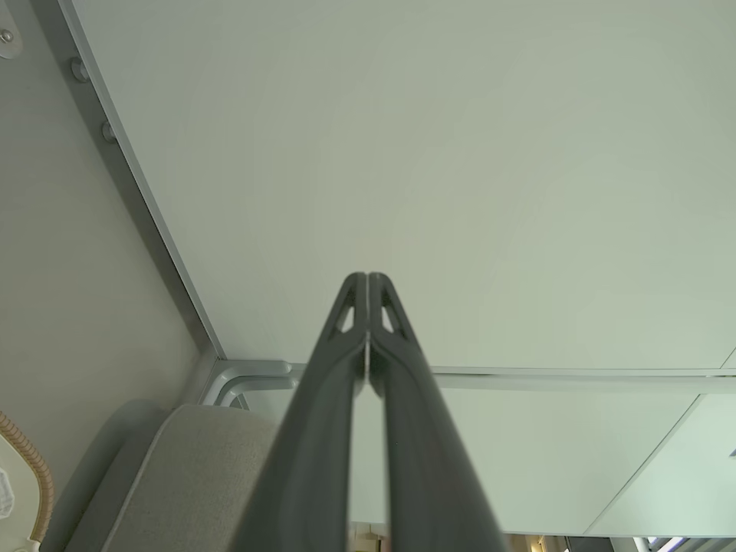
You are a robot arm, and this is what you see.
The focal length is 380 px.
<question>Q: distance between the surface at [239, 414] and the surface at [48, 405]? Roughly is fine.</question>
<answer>The straight-line distance between the surface at [239, 414] and the surface at [48, 405] is 11 inches.</answer>
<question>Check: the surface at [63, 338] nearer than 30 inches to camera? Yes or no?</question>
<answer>yes</answer>
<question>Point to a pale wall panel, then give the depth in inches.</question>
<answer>[555, 460], 39 inches</answer>
